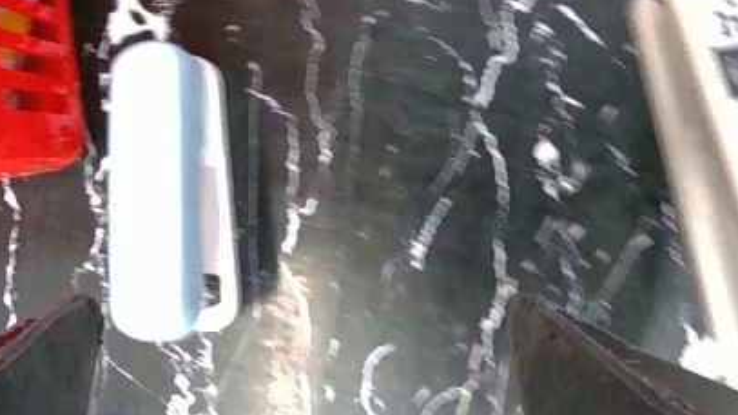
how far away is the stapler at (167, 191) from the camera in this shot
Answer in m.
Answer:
around 0.239 meters
